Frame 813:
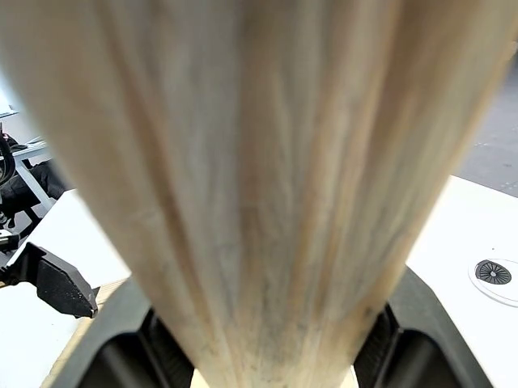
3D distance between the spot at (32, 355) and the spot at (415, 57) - 14.7 inches
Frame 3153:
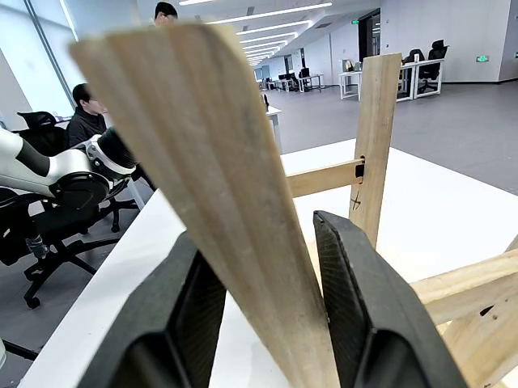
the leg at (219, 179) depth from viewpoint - 2.2 inches
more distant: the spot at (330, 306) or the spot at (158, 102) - the spot at (330, 306)
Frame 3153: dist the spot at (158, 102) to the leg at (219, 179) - 0.8 inches
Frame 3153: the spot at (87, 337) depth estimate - 12.2 inches
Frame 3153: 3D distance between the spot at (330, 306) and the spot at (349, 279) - 0.9 inches
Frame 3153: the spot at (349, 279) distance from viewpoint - 2.4 inches
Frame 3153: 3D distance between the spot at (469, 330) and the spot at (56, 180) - 17.6 inches
